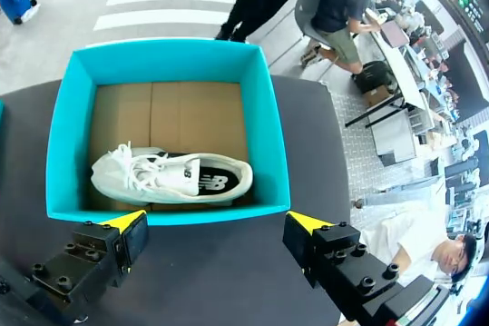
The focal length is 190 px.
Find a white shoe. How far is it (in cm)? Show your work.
Pixel: (138, 175)
Endpoints: (169, 203), (174, 156)
Size in the image = √((174 − 169)² + (203 − 156)²) = 47 px
Actual size ≈ 7.2 cm
Depth = focal length × actual size / size in the image = 190 × 7.2 / 47 = 29.1 cm
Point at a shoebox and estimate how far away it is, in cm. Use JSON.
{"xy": [187, 96], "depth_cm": 42.0}
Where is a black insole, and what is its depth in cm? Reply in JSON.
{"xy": [217, 181], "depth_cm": 34.1}
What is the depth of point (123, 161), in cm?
27.9
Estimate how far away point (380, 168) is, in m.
1.50
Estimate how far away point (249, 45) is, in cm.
32.7
